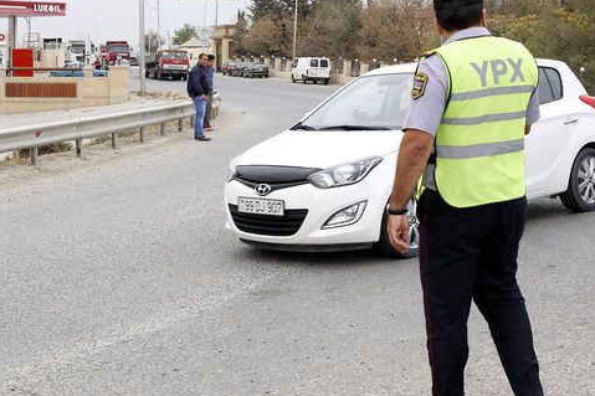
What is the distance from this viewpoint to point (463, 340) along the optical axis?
408 centimetres

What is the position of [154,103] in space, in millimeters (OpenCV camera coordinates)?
(-5065, -3349, 35197)

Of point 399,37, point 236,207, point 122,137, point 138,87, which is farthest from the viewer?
point 399,37

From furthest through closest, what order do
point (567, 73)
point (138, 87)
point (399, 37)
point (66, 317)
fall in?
point (399, 37) → point (138, 87) → point (567, 73) → point (66, 317)

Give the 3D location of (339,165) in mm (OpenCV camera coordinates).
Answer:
(319, -244, 7494)

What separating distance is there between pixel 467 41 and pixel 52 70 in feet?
109

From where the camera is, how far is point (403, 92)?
8.47 meters

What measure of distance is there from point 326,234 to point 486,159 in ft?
11.4

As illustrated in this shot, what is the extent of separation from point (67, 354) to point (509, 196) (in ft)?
8.75

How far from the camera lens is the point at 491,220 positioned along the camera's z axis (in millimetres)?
4021

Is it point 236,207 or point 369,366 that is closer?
point 369,366

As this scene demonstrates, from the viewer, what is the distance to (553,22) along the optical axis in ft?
146

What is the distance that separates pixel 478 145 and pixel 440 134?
163mm

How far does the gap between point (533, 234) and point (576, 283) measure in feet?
6.09

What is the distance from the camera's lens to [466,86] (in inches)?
157

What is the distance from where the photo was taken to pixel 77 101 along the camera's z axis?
117 feet

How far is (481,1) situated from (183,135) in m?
17.5

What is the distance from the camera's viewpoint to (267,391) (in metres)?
4.75

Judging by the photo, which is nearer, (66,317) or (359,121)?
(66,317)

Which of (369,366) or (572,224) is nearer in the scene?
(369,366)

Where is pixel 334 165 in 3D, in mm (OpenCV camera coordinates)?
(282, -244, 7491)

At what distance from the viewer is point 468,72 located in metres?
3.96

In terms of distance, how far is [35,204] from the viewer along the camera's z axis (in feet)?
37.2
